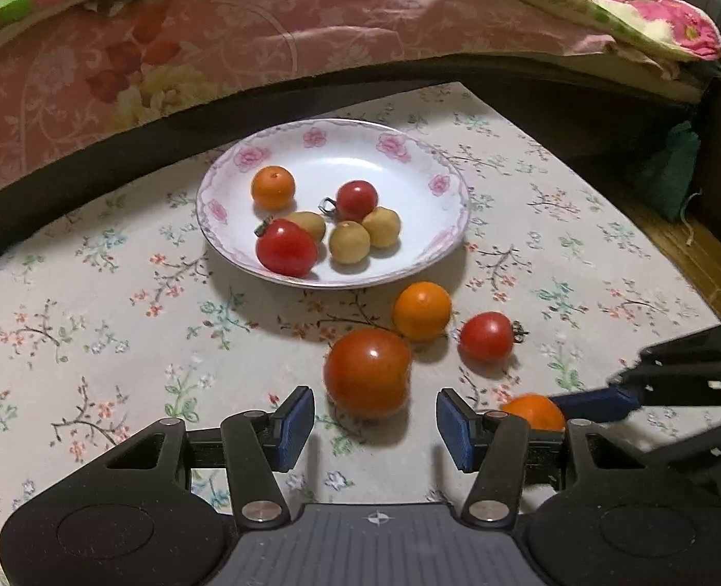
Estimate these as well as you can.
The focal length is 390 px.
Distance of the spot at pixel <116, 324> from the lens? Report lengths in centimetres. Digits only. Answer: 20.4
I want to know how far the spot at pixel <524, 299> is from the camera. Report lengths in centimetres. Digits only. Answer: 24.0
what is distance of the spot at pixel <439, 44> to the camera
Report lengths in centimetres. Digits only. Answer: 33.3
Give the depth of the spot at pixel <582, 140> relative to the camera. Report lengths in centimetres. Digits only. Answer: 59.4
